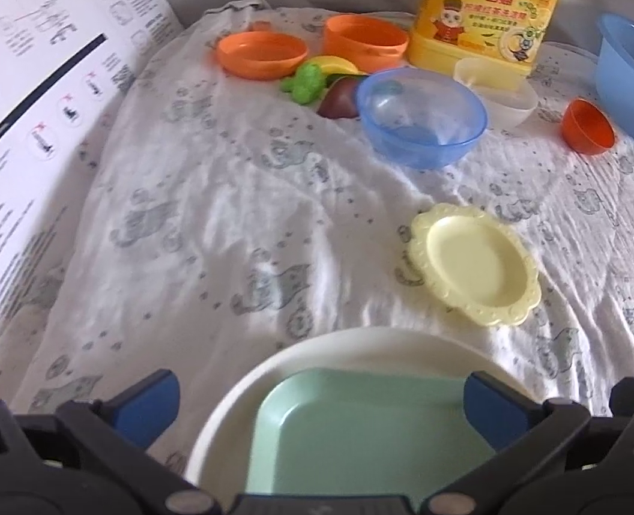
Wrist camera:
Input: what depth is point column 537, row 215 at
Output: ~0.337 m
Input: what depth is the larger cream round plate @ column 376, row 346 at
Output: ~0.227 m
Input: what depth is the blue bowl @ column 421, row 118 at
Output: ~0.394 m
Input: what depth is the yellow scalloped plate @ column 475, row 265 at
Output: ~0.283 m
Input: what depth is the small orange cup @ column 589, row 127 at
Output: ~0.414 m
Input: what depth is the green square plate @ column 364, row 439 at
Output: ~0.202 m
